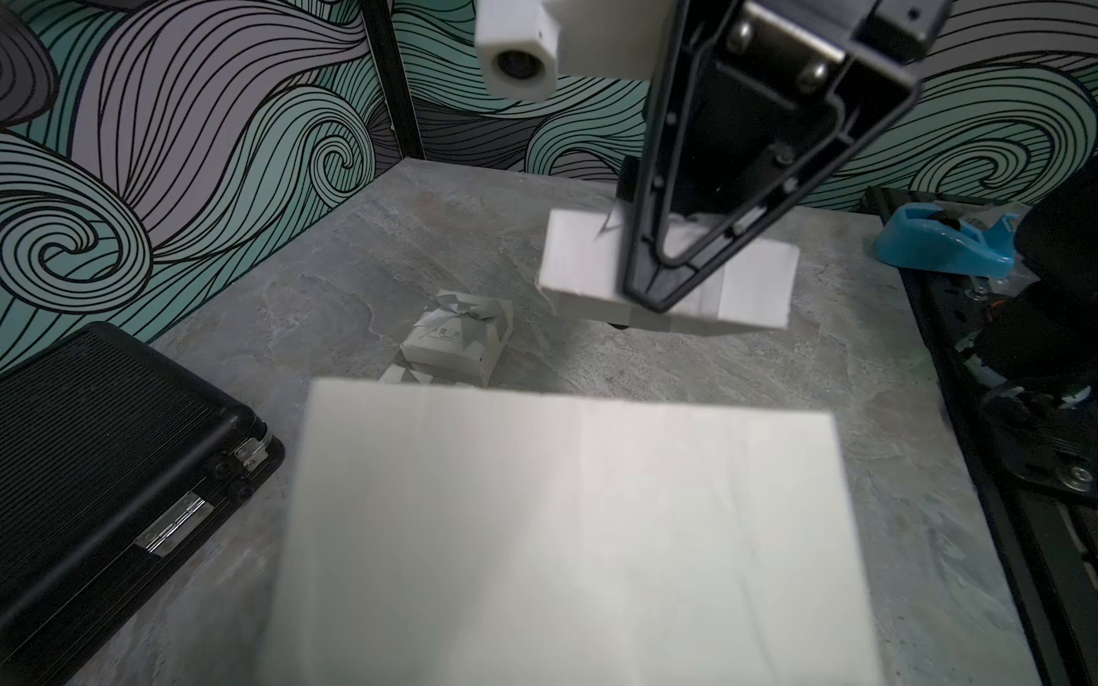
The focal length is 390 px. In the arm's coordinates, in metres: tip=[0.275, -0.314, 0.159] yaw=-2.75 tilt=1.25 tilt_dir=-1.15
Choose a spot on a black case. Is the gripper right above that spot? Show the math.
Black case: pixel (135, 455)
Where the gripper would land: (565, 667)
Error right in the image ≈ -0.257 m
Error up in the image ≈ 0.091 m
Image right, in the arm's axes = (cos(yaw), sin(yaw)) = (cos(-2.75), sin(-2.75)) = (-0.924, -0.382)
Image up, in the arm's axes = (-sin(yaw), cos(yaw)) = (0.382, -0.924)
Move = error right · image right + error up · image up = -0.257 · (-0.924, -0.382) + 0.091 · (0.382, -0.924) = (0.272, 0.014) m
New position = tip + move = (0.275, -0.314) + (0.272, 0.014) = (0.547, -0.300) m
Length of the move = √(0.272² + 0.014²) = 0.272 m
Lined up (within 0.02 m)? 0.272 ≥ 0.02, so no
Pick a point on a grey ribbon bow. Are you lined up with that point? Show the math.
Grey ribbon bow: pixel (478, 318)
Where the gripper would land: (565, 667)
Error right in the image ≈ -0.064 m
Error up in the image ≈ 0.221 m
Image right, in the arm's axes = (cos(yaw), sin(yaw)) = (cos(-2.75), sin(-2.75)) = (-0.924, -0.382)
Image up, in the arm's axes = (-sin(yaw), cos(yaw)) = (0.382, -0.924)
Move = error right · image right + error up · image up = -0.064 · (-0.924, -0.382) + 0.221 · (0.382, -0.924) = (0.144, -0.180) m
New position = tip + move = (0.275, -0.314) + (0.144, -0.180) = (0.419, -0.494) m
Length of the move = √(0.144² + (-0.180)²) = 0.231 m
Lined up (within 0.02 m)? 0.231 ≥ 0.02, so no
